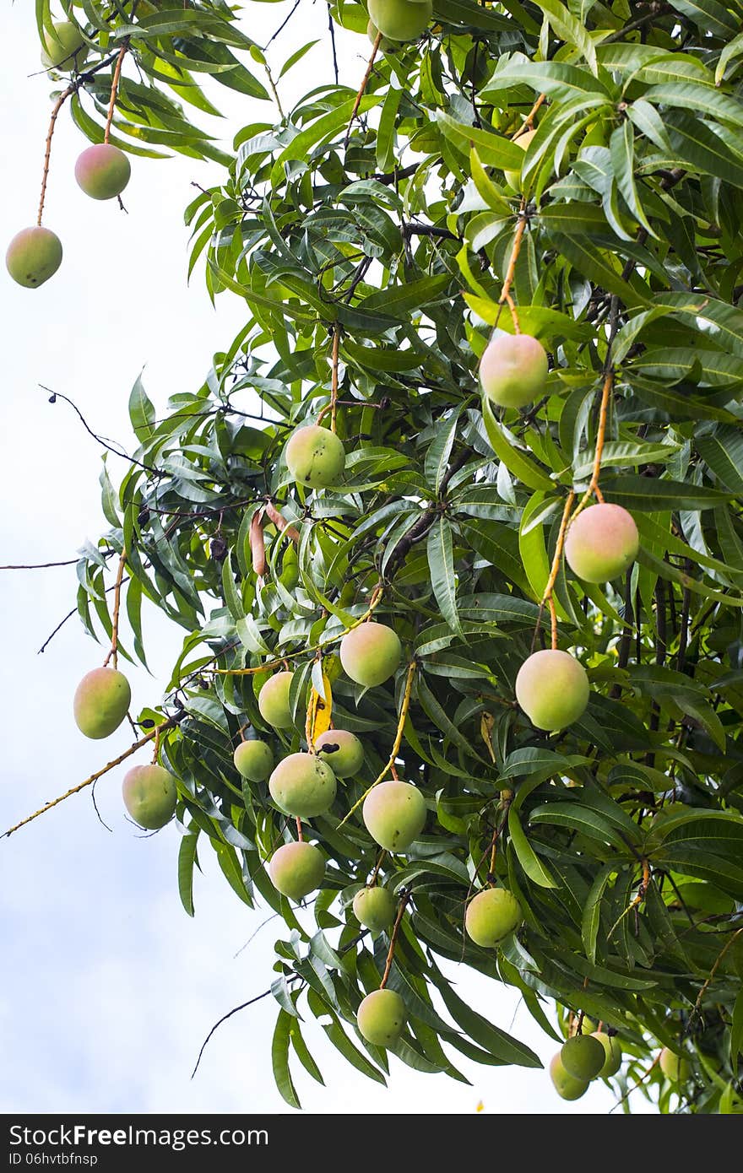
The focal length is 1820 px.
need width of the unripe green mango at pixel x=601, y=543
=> 8 cm.
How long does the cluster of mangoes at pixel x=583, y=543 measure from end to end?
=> 40 cm.
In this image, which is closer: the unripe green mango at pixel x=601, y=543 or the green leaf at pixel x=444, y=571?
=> The unripe green mango.
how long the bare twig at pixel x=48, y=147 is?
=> 18 cm.
